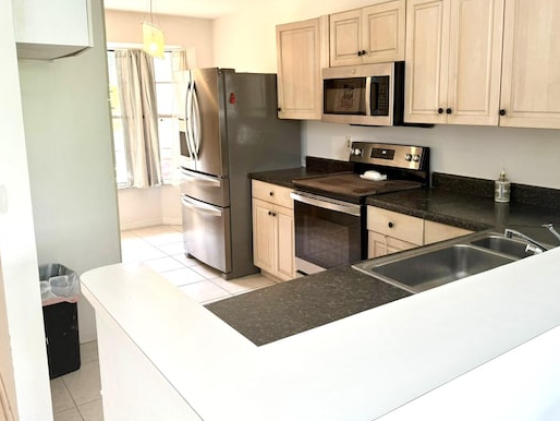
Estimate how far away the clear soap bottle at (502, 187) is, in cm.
282.8
